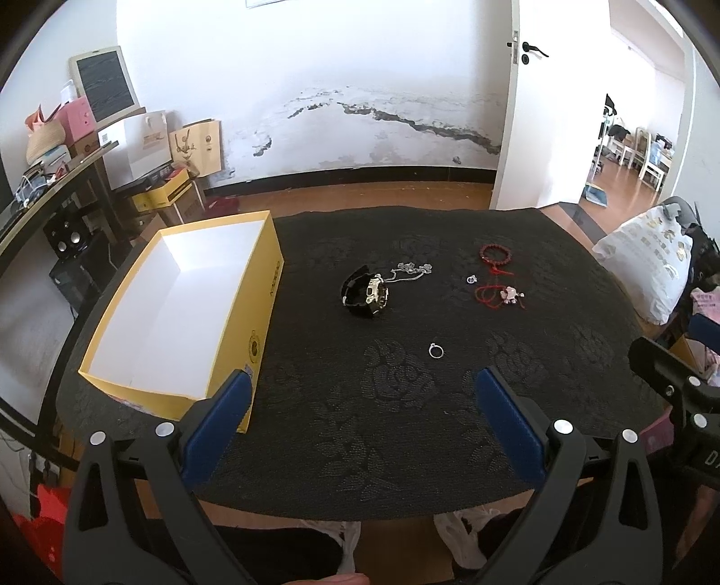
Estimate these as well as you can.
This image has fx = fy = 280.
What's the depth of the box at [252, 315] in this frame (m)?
0.328 m.
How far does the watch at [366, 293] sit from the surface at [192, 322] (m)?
0.292 m.
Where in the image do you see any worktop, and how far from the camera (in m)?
[562, 359], 0.321 m
